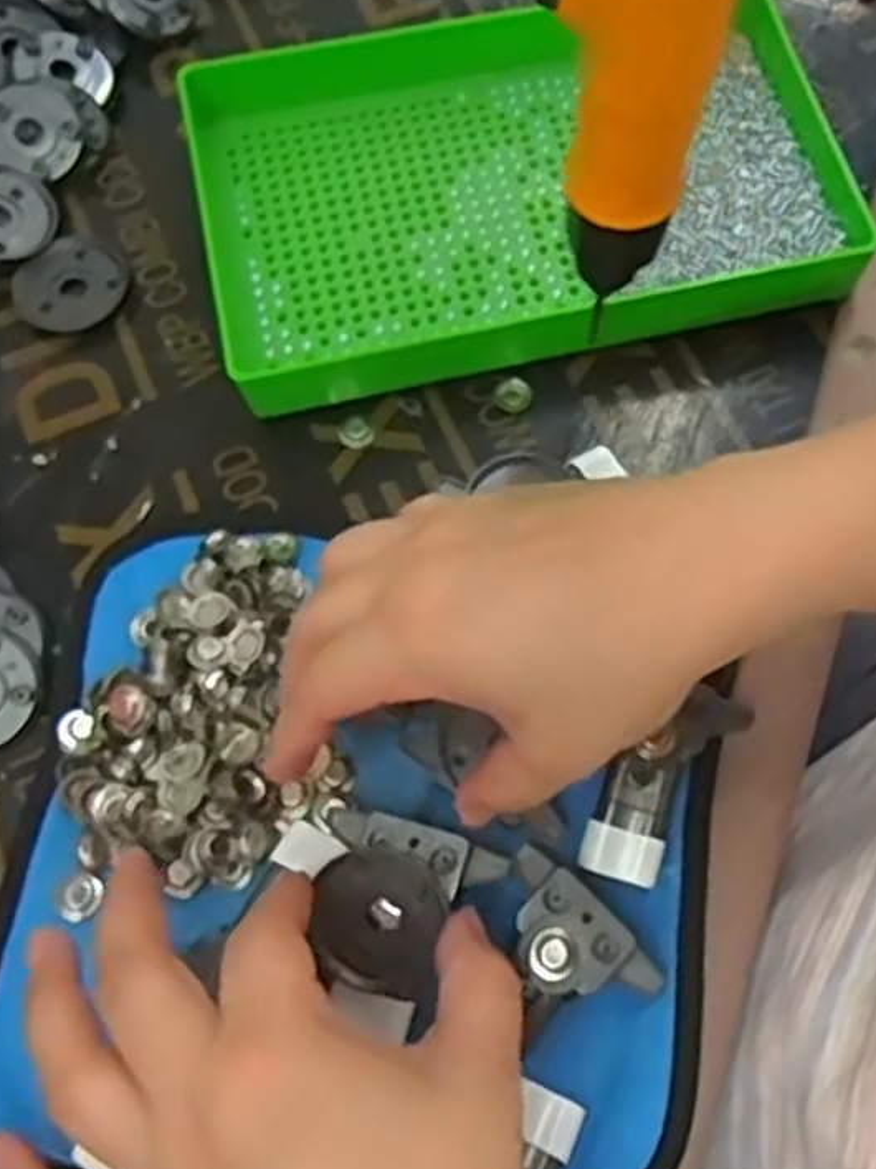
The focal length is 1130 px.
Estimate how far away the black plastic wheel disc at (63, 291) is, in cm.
44.2
